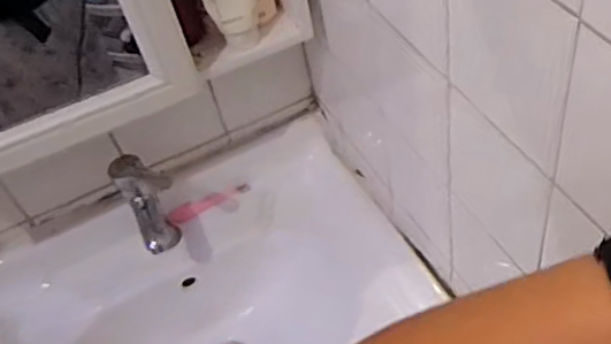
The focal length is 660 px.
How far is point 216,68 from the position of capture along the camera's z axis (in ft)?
2.886

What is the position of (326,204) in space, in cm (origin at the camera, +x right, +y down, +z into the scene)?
(3.9, 5.6, 112.5)

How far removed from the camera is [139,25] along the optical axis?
2.509 ft

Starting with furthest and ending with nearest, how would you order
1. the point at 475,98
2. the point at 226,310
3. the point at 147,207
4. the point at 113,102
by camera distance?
the point at 226,310 → the point at 147,207 → the point at 113,102 → the point at 475,98

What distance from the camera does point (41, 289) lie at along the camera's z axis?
1037 mm

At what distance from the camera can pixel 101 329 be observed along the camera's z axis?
41.47 inches

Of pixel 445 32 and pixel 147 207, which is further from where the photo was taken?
pixel 147 207

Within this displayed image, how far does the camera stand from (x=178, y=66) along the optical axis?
0.829 metres

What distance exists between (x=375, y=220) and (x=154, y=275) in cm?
36.6

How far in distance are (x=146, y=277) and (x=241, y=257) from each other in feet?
0.491

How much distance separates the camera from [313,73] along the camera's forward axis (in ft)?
3.499

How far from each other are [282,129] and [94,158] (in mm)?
295

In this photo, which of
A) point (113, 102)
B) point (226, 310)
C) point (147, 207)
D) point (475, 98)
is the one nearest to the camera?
point (475, 98)

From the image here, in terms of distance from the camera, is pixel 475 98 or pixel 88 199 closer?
pixel 475 98

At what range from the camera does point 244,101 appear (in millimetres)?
1097

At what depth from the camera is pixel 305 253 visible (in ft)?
3.680

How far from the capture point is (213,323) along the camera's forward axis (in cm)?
110.2

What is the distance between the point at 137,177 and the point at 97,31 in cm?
71.3

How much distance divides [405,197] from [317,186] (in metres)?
0.255

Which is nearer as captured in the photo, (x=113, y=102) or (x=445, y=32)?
(x=445, y=32)

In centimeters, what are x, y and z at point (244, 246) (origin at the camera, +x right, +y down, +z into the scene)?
(-9.6, 12.6, 111.7)

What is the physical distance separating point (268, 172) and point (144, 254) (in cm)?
23.7

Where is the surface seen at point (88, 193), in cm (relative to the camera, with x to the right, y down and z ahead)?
(-32.9, 3.7, 107.5)
